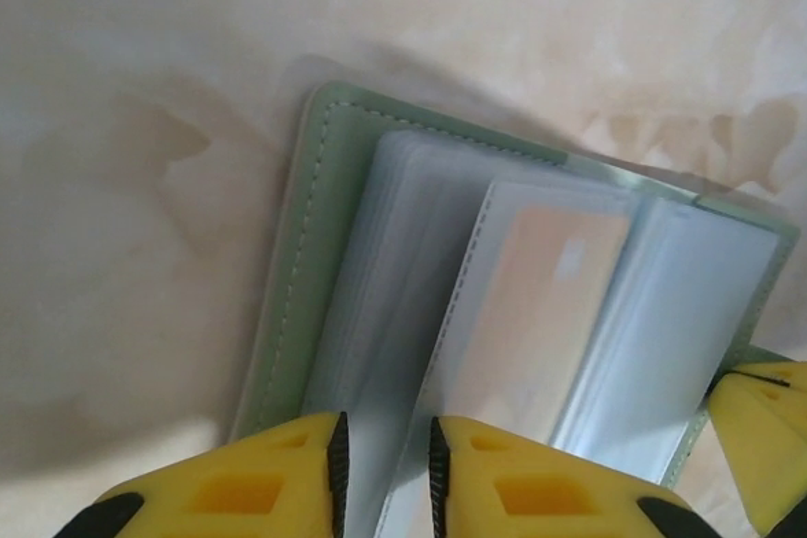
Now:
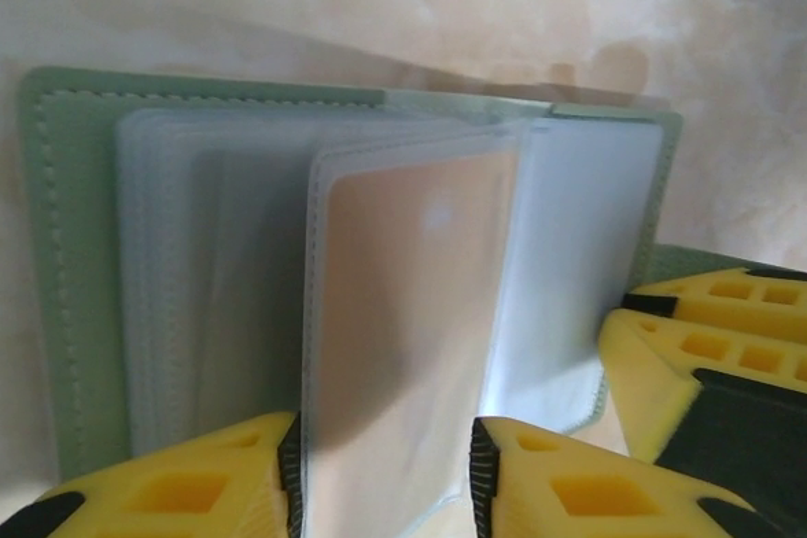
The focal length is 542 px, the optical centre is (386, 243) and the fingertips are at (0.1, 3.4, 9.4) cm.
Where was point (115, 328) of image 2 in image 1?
[325, 308]
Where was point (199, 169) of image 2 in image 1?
[424, 185]
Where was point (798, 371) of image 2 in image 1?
out of view
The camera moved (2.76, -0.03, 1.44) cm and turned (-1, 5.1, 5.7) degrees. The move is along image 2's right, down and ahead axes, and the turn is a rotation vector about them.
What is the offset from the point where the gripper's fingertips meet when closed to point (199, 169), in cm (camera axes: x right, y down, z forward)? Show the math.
Same point in image 1: (424, 185)
Lens distortion: small
Corrected for the turn = (424, 185) rotated by (1, -5.1, -5.7) degrees = (369, 174)
Disparity in x = 369 - 199 = 170 px
Pixels from centre = 369 - 386 = -17 px
Depth = (focal length * move right - pixels from centre * move ahead) / disparity = (542 * 2.76 - (-17) * 1.44) / 170 = (1495.92 - (-24.48)) / 170 = 1520.4 / 170 = 8.9 cm
Right of the camera = (x - centre x) * depth / focal length = (199 - 386) * 8.9 / 542 = -3.1 cm
Down from the camera = (y - centre y) * depth / focal length = (169 - 243) * 8.9 / 542 = -1.2 cm
Offset = (right, down, depth) - fingertips = (-3.1, -1.2, 8.9) - (0.1, 3.4, 9.4) = (-3.2, -4.6, -0.5) cm
Between the fingers? no
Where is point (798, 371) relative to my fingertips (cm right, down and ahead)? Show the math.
Same point in image 1: out of view, so can't triangulate
Depth ~ 12.1 cm
Right of the camera = (x - centre x) * depth / focal length = (798 - 386) * 12.1 / 542 = 9.2 cm
Down from the camera = (y - centre y) * depth / focal length = (371 - 243) * 12.1 / 542 = 2.9 cm
Offset = (right, down, depth) - fingertips = (9.2, 2.9, 12.1) - (0.1, 3.4, 9.4) = (9.1, -0.5, 2.7) cm
Between the fingers? no
